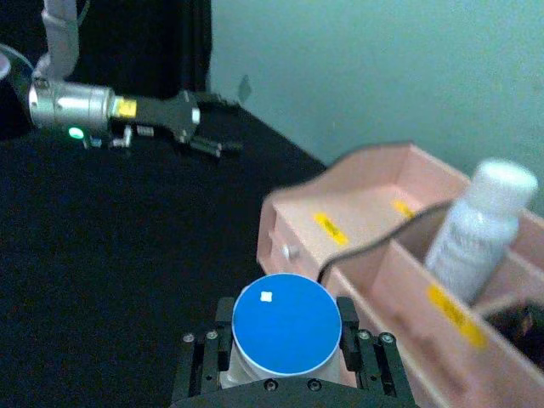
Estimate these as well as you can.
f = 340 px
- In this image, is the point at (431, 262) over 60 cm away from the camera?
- Nope.
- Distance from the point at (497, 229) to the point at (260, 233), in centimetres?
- 22 cm.
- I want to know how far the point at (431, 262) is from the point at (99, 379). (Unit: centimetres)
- 28 cm.
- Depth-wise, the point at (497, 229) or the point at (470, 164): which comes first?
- The point at (497, 229).
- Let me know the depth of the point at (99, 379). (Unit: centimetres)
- 27 cm.
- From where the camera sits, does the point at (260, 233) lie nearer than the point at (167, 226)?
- Yep.
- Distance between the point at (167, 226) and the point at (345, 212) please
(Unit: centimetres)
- 23 cm.
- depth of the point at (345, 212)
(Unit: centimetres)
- 35 cm.
